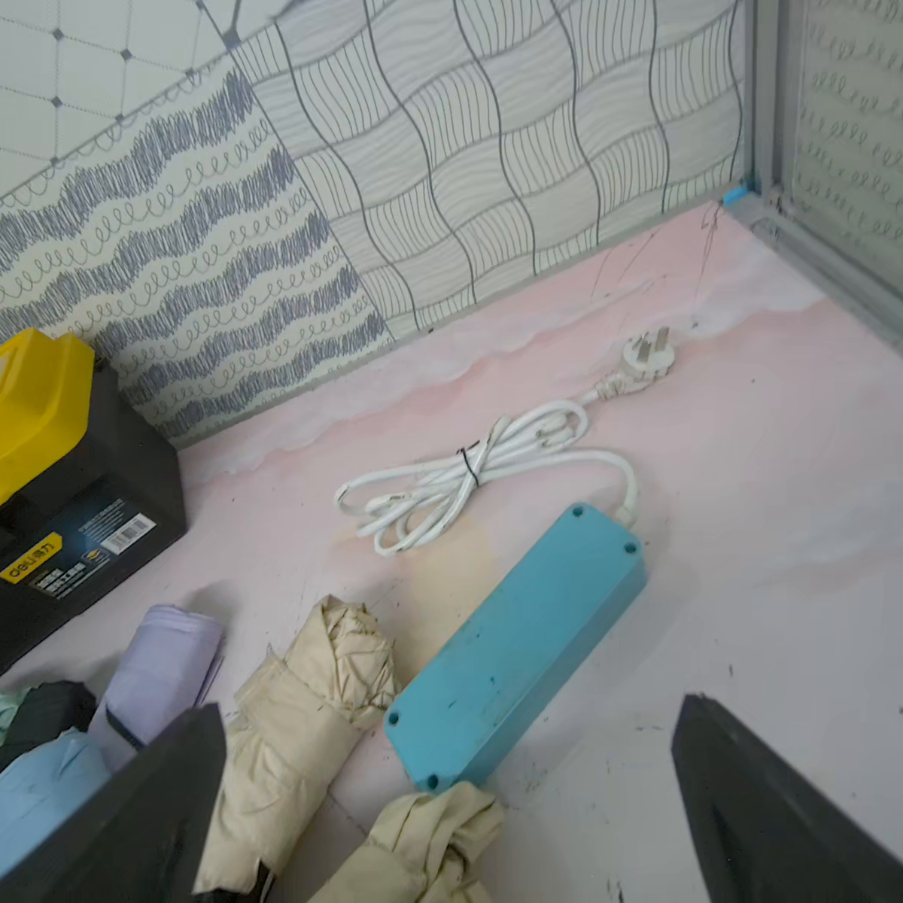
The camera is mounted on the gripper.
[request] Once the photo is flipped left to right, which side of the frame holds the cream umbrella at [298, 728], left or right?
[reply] right
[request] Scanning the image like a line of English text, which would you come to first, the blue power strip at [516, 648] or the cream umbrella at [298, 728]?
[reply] the cream umbrella
